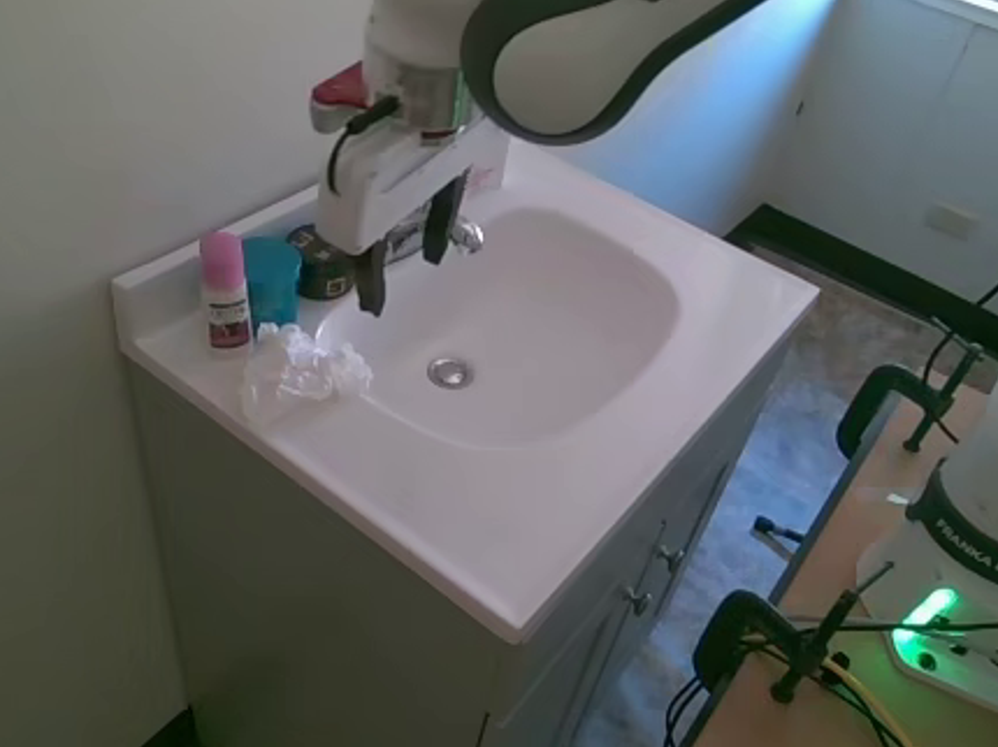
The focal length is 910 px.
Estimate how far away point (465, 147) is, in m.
0.708
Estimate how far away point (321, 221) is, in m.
0.630
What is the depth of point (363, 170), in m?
0.595
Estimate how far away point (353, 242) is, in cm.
62.7
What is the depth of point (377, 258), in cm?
68.5
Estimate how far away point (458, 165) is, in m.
0.713
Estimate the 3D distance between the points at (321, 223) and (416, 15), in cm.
15.3
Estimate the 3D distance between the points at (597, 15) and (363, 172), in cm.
19.4
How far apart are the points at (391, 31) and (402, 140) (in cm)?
7.0
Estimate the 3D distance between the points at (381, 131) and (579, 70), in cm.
17.7
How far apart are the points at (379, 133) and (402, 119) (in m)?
0.019
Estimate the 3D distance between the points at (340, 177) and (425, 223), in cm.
18.5
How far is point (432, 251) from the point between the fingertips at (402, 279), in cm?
4.0
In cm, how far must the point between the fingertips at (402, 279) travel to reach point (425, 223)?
5.2
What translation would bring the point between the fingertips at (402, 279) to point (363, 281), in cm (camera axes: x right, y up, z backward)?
-2.6, -0.8, 5.5
